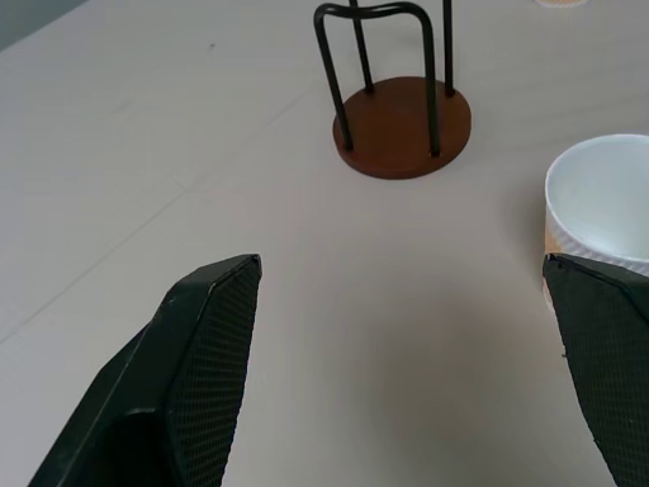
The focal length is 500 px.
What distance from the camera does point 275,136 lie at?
40.9cm

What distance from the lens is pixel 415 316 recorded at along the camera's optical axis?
284 millimetres

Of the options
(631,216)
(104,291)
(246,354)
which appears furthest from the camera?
(104,291)

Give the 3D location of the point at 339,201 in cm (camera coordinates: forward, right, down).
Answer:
(35.5, 1.1, -3.0)

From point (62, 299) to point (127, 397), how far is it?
0.349 metres

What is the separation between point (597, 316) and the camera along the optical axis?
0.081m

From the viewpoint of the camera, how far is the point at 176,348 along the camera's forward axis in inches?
2.65

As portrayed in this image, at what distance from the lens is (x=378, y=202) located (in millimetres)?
345

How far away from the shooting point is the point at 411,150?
35.0cm

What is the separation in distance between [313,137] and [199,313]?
338mm

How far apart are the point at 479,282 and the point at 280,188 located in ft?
0.538

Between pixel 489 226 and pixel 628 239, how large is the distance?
0.273ft

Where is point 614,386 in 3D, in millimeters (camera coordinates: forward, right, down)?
(76, 45, 22)

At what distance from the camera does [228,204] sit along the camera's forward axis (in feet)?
1.243

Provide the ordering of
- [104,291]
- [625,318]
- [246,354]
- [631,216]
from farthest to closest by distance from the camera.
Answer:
1. [104,291]
2. [631,216]
3. [246,354]
4. [625,318]

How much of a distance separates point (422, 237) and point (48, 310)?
270 millimetres

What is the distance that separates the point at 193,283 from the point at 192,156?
360 mm

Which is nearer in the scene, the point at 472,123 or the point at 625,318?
the point at 625,318

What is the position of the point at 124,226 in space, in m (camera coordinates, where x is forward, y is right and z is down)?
(0.394, -0.154, -0.013)

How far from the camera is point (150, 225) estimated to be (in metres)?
0.387

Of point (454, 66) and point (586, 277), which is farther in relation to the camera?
point (454, 66)

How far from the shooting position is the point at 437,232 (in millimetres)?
318

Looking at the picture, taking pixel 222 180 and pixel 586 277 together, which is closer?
pixel 586 277
